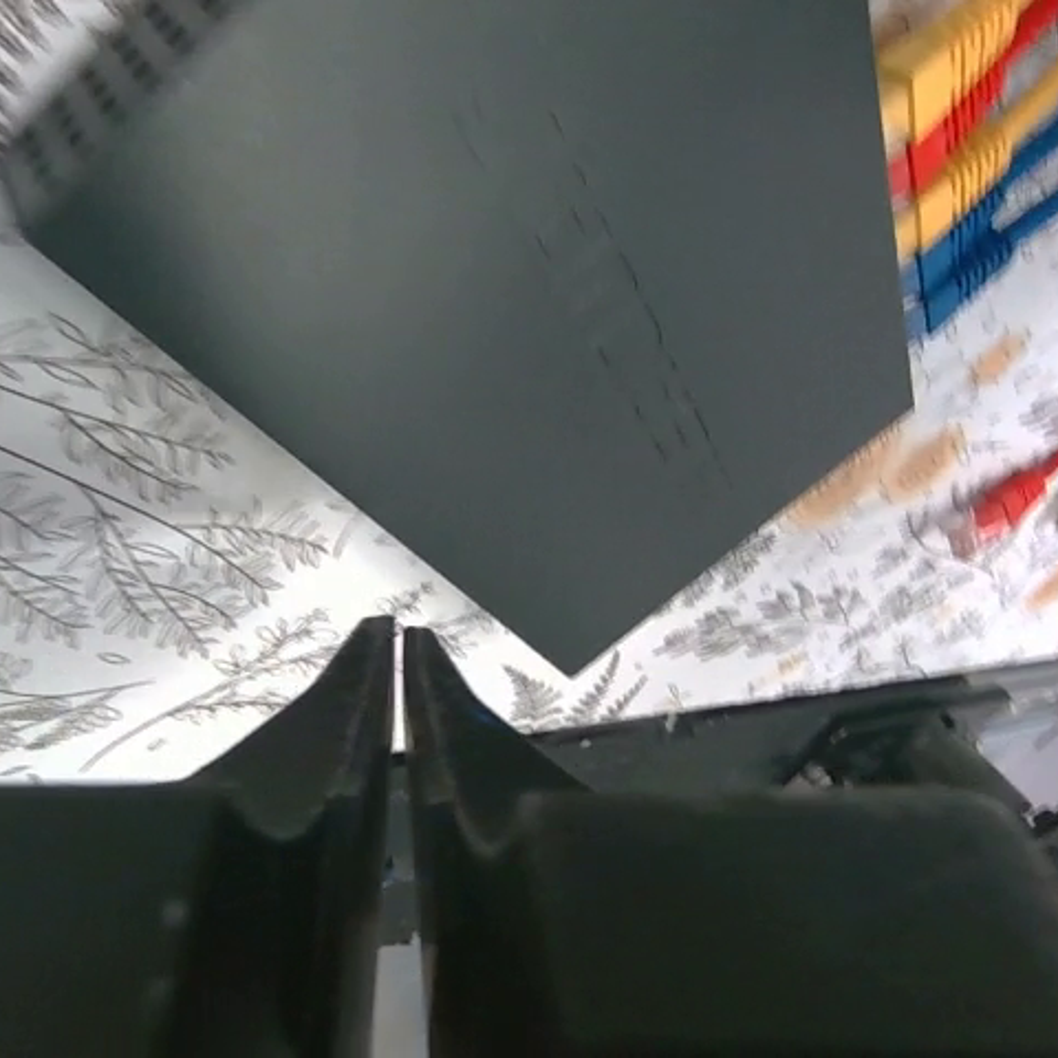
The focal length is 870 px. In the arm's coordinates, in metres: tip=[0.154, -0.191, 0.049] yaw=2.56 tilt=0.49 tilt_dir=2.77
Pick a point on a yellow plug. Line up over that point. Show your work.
Yellow plug: at (933, 65)
Going straight down, the gripper lands at: (319, 522)
Error right in the image ≈ 0.104 m
Error up in the image ≈ 0.075 m
Image right, in the arm's axes = (cos(yaw), sin(yaw)) = (cos(2.56), sin(2.56)) = (-0.836, 0.549)
Image up, in the arm's axes = (-sin(yaw), cos(yaw)) = (-0.549, -0.836)
Move = error right × image right + error up × image up = 0.104 × (-0.836, 0.549) + 0.075 × (-0.549, -0.836) = (-0.128, -0.006) m
New position = tip + move = (0.154, -0.191) + (-0.128, -0.006) = (0.026, -0.197) m
Distance to move = √((-0.128)² + (-0.006)²) = 0.128 m
Lined up before the move (within 0.02 m)? 0.128 ≥ 0.02, so no
